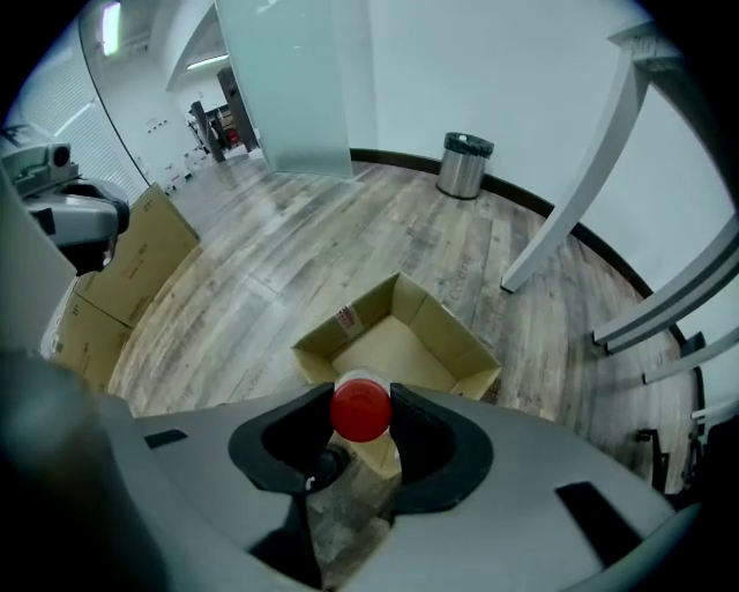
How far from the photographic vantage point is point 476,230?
0.655 metres

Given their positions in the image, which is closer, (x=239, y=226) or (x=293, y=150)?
(x=239, y=226)

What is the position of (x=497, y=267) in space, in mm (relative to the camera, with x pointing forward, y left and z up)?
(559, -484, 117)

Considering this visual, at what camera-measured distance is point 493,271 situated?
1.812ft

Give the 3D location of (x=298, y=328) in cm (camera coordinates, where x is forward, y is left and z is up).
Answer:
(49.9, 20.7, -9.0)

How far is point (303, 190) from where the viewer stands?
0.920 m

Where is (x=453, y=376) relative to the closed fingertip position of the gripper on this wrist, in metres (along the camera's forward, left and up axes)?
(0.283, -0.221, -0.140)

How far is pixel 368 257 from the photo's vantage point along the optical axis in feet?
2.015

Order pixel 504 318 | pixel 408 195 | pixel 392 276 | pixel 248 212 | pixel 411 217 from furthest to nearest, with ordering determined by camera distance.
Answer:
pixel 248 212 > pixel 408 195 > pixel 411 217 > pixel 504 318 > pixel 392 276

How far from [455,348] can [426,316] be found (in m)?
0.096

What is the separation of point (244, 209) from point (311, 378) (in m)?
1.163

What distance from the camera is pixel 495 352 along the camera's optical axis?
42.2 centimetres

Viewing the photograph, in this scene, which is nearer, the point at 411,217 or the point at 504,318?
the point at 504,318

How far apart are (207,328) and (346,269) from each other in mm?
579

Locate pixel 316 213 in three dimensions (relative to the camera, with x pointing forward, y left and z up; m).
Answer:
(0.778, 0.245, 0.415)

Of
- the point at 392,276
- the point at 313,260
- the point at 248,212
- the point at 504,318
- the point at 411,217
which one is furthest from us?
the point at 248,212

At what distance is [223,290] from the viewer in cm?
59.7

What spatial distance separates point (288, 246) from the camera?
0.677 meters

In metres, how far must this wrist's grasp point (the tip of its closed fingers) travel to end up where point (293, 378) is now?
0.409

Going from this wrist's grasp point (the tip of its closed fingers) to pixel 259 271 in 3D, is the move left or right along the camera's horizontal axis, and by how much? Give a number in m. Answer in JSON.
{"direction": "left", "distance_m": 0.424}

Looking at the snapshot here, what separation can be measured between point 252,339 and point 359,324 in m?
0.360

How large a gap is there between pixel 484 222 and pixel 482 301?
17.27 inches

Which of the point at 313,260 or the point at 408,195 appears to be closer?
the point at 313,260

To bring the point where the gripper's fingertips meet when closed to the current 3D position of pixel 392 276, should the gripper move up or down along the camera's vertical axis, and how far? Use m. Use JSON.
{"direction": "up", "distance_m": 0.101}

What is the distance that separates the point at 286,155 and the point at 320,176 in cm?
35.9

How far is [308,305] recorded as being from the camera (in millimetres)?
535

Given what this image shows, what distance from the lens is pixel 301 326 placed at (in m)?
0.502
